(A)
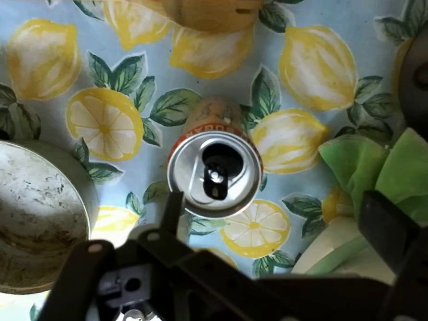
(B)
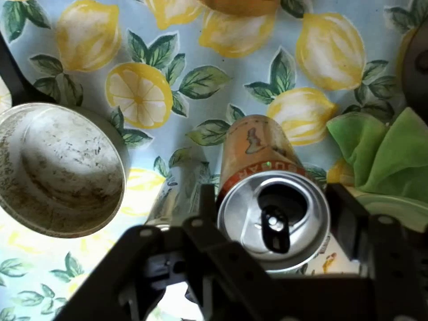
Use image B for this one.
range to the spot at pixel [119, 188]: 16.7 inches
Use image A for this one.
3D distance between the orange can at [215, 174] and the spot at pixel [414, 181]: 8.2 inches
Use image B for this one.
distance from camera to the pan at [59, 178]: 16.7 inches
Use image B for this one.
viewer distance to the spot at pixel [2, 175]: 15.2 inches
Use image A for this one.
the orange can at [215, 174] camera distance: 7.3 inches
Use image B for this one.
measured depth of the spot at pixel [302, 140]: 15.4 inches
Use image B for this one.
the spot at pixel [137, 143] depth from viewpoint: 15.9 inches
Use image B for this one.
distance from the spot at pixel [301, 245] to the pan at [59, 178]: 14.1 inches
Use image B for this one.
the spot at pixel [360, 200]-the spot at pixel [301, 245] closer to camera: the spot at pixel [301, 245]
